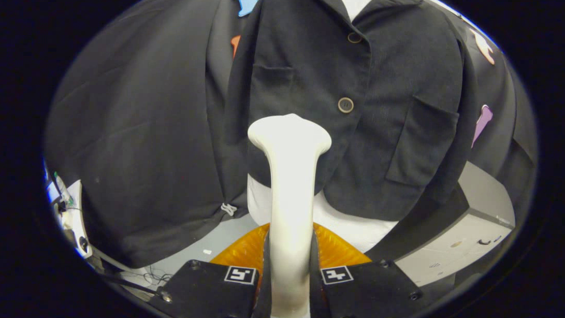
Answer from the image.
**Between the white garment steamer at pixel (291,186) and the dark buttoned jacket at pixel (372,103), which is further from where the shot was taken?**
The dark buttoned jacket

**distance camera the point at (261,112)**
Approximately 280 mm

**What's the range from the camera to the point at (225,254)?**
Approximately 83 mm

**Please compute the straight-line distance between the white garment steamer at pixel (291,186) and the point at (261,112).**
Approximately 199 mm

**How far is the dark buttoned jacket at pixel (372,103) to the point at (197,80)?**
Approximately 828 mm

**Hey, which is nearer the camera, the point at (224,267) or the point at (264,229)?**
The point at (224,267)

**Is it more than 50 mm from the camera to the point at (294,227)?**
Yes

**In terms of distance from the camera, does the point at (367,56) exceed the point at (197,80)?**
No

